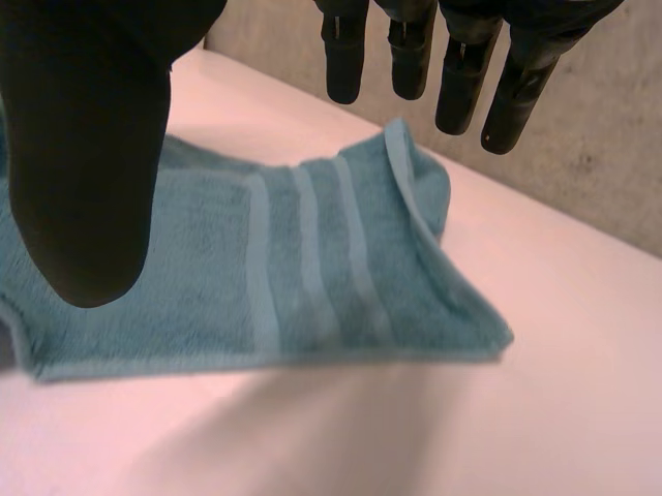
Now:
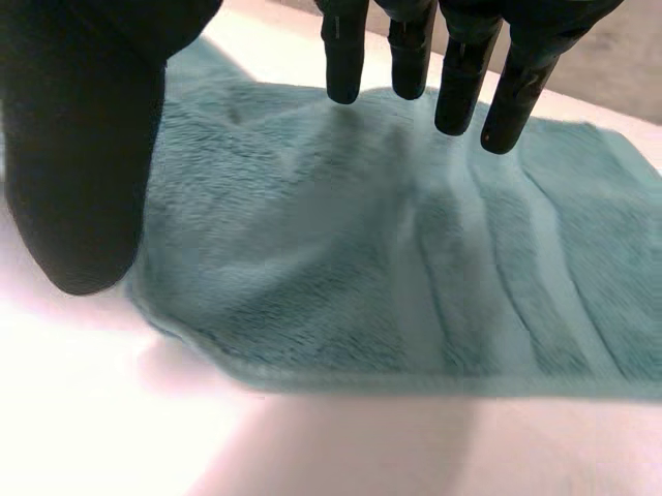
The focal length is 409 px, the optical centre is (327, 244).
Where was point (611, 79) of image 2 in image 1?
[594, 199]
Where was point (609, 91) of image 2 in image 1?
[592, 210]
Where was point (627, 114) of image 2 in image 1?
[608, 233]
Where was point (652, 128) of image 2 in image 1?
[631, 251]
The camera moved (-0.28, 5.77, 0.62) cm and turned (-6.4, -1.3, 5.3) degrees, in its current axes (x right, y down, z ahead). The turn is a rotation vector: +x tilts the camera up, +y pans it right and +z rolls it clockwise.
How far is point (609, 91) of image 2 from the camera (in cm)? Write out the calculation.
In image 1: (592, 210)
Lens distortion: small
Without the rotation = (592, 210) rotated by (6.4, 1.3, -5.3) degrees = (604, 137)
Disparity in y = 137 − 91 = 46 px
Pixels from centre = 137 − 244 = -107 px
Depth = (focal length × move down − pixels from centre × move ahead) ÷ disparity = (409 × 5.77 − (-107) × 0.62) ÷ 46 = (2359.93 − (-66.34)) ÷ 46 = 2426.27 ÷ 46 = 52.7 cm
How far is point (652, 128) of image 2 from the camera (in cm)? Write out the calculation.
In image 1: (631, 251)
Lens distortion: small
Without the rotation = (631, 251) rotated by (6.4, 1.3, -5.3) degrees = (645, 176)
Disparity in y = 176 − 128 = 48 px
Pixels from centre = 176 − 244 = -68 px
Depth = (focal length × move down − pixels from centre × move ahead) ÷ disparity = (409 × 5.77 − (-68) × 0.62) ÷ 48 = (2359.93 − (-42.16)) ÷ 48 = 2402.09 ÷ 48 = 50.0 cm
